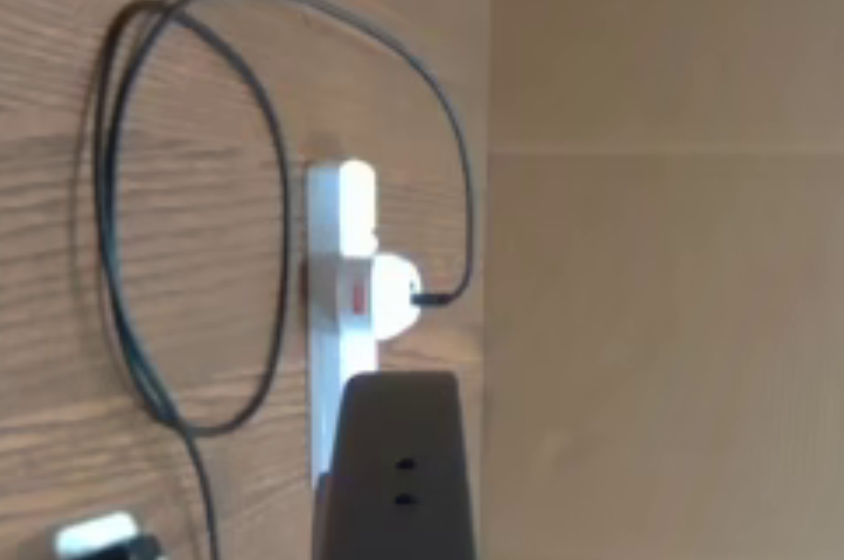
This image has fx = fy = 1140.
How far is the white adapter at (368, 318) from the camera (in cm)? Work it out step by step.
Actual size ≈ 6.4 cm
Edge pixels: (308, 320), (413, 318)
Size in pixels = sqrt((413 - 308)^2 + (320 - 318)^2) = 105 px
Distance from the camera = focal length * actual size / size in pixels = 1140 * 6.4 / 105 = 69.5 cm
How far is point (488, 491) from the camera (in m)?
1.10
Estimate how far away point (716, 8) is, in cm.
97.4
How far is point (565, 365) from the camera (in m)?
1.06
